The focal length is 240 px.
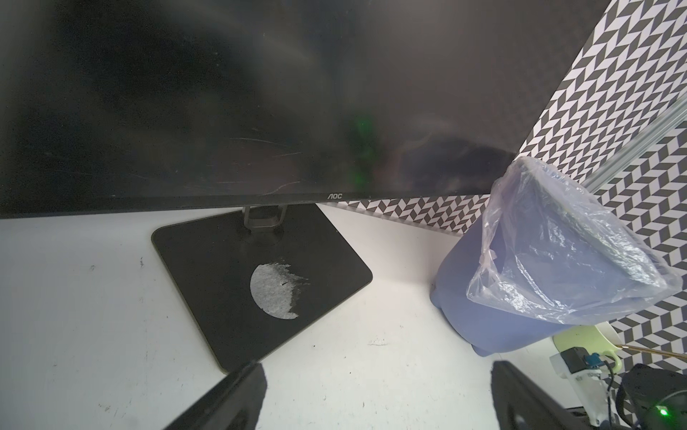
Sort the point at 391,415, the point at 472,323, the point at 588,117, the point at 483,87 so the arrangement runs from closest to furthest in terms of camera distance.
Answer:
the point at 483,87
the point at 391,415
the point at 472,323
the point at 588,117

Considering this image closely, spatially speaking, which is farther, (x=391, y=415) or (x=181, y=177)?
(x=391, y=415)

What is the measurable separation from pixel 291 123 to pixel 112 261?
285 mm

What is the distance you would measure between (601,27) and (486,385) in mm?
590

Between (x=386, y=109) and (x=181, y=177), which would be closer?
(x=181, y=177)

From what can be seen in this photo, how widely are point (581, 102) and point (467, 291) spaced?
464 millimetres

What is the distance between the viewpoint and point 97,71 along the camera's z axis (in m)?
0.100

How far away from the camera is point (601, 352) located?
1.602ft

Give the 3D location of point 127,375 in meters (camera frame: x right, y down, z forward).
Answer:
(-0.217, 0.131, 0.225)

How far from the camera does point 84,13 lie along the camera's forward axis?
90mm

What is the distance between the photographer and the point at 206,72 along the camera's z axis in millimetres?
120

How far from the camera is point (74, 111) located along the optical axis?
0.103 meters

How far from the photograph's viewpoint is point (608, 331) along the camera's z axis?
519 mm

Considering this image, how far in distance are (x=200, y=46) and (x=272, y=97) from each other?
0.130 ft

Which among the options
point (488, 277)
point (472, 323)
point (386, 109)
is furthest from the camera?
point (472, 323)

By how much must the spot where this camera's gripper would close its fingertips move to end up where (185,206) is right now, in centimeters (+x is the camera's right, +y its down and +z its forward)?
(-10.9, -6.2, 5.6)

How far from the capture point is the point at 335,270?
392 mm

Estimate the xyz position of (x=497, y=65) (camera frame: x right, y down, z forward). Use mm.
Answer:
(139, -150, 239)

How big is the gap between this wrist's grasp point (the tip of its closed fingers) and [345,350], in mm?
257

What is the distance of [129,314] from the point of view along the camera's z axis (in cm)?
25.3

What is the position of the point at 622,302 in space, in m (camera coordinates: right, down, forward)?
(0.315, 0.085, 0.284)

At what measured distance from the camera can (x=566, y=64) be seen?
0.310 meters

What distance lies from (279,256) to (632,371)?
1.479 feet

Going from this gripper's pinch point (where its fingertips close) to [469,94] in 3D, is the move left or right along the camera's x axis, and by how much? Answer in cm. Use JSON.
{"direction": "right", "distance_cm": 11.3}

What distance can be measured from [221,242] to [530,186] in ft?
1.405

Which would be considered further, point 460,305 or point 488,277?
point 460,305

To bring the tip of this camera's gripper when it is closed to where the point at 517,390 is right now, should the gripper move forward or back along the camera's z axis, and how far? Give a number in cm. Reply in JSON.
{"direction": "back", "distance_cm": 2.2}
